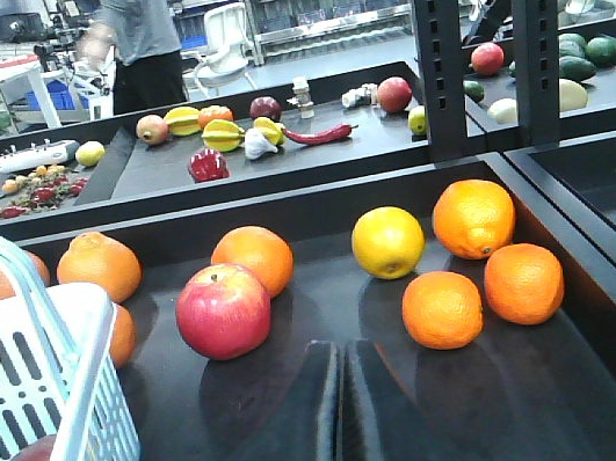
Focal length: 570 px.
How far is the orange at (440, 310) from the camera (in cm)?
51.2
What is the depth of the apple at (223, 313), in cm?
58.8
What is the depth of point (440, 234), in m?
0.68
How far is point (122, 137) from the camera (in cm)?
149.4
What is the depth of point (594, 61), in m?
1.39
